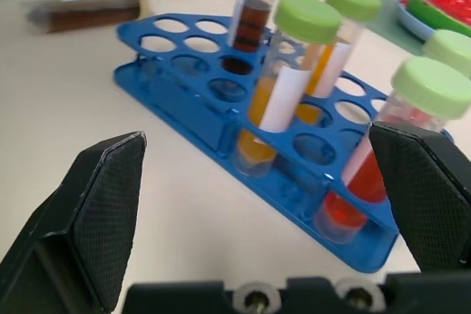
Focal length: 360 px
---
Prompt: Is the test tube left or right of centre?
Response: right

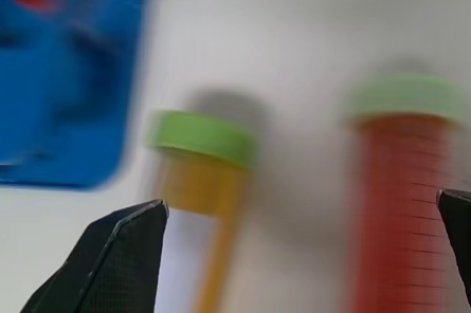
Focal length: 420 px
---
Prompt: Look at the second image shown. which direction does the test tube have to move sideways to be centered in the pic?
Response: left

